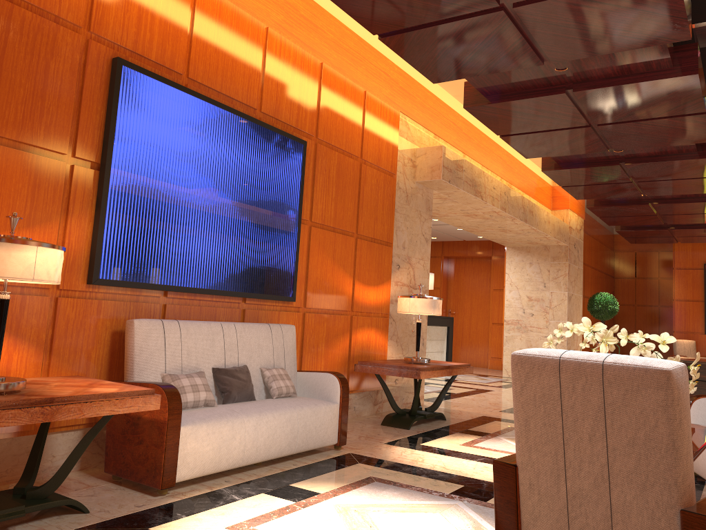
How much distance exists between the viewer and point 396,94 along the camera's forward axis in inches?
281

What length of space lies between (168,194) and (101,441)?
165 centimetres

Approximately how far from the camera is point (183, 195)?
4328 millimetres

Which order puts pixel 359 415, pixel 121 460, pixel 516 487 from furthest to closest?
pixel 359 415, pixel 121 460, pixel 516 487

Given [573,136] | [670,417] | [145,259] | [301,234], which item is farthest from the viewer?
[573,136]

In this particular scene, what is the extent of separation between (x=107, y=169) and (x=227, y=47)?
155 centimetres

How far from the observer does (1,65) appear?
3.34 metres

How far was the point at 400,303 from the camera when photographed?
20.1 feet

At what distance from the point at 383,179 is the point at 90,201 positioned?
365 cm

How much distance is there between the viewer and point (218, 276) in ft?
15.1

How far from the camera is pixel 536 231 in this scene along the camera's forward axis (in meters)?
10.9

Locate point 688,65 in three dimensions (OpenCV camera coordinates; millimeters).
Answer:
(2919, -1524, 5317)

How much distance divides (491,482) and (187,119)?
3.26m

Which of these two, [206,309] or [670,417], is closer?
[670,417]

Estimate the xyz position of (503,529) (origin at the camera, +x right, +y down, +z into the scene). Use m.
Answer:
(0.52, 0.99, 2.09)

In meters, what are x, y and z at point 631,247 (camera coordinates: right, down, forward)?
(8.31, 0.20, 18.26)

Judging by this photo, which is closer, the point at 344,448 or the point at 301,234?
the point at 344,448

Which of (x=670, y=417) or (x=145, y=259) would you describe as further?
(x=145, y=259)

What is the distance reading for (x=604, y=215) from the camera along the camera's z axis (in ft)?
39.0

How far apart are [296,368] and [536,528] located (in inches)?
124

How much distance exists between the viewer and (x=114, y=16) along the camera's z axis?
12.9 ft

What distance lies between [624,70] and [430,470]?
3.87m

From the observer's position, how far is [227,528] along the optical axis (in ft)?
9.50
